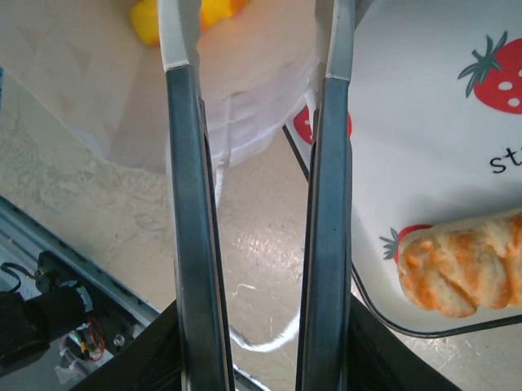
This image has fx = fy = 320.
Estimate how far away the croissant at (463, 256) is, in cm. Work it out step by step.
Real span ≈ 6.0 cm
Edges: (456, 221), (474, 312)
Apparent span = √((474 − 456)² + (312 − 221)²) = 93 px
Depth = focal length × real span ÷ apparent span = 320 × 6.0 ÷ 93 = 20.6 cm
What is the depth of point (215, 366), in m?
0.068
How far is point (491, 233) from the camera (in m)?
0.197
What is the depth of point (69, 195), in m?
0.444
